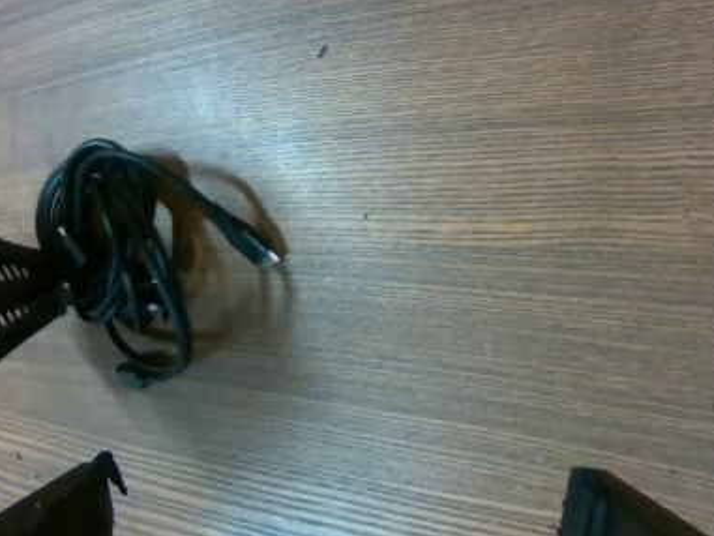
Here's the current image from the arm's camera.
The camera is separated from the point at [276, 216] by 321 mm.
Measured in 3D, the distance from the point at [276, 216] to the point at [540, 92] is 143 mm.
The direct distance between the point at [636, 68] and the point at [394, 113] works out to 104 mm.
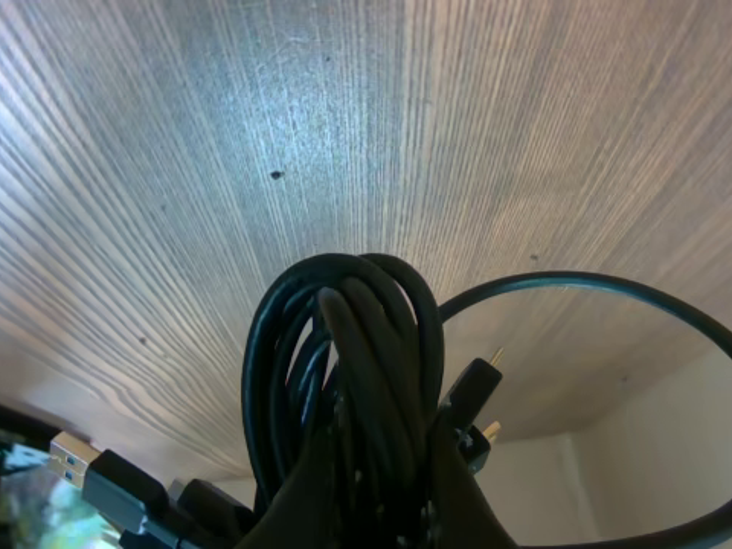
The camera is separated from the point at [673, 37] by 188 mm.
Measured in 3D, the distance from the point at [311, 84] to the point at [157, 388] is 357 mm.
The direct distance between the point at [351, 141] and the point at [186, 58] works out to 73 mm.
